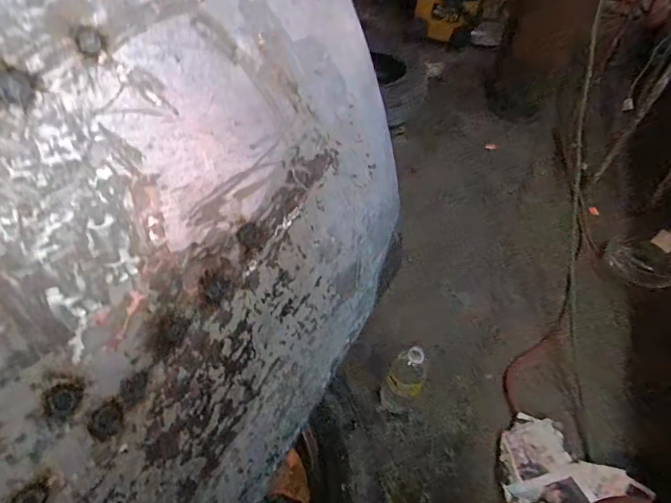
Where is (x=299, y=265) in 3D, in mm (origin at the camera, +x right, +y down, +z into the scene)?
(-60, 24, 734)

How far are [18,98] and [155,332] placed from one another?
28.6 centimetres

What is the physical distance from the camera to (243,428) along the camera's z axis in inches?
25.45

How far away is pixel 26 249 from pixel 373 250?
62.8cm

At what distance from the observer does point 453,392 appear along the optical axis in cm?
107.5

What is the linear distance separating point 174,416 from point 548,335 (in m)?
0.93

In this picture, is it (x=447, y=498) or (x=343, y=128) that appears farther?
(x=447, y=498)

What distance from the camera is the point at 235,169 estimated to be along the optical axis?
2.063 feet

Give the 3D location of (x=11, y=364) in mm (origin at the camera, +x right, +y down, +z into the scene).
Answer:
(-310, 108, 414)

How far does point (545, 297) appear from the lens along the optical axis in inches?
42.84

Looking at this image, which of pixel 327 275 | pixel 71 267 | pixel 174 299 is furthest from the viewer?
pixel 327 275

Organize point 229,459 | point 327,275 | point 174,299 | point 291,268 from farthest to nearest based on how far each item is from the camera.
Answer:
point 327,275, point 291,268, point 229,459, point 174,299

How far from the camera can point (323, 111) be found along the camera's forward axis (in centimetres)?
78.9

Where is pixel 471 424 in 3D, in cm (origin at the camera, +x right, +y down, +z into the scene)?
(32.6, 41.6, 103.7)

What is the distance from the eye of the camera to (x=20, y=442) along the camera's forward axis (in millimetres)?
419

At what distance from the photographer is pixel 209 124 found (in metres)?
0.60

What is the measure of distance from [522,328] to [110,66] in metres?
1.09

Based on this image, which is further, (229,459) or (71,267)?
(229,459)

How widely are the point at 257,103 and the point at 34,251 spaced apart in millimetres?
378

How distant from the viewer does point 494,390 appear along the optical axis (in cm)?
108.7

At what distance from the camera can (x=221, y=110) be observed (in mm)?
617

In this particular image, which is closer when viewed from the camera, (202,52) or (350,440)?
(202,52)

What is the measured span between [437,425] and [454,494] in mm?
147
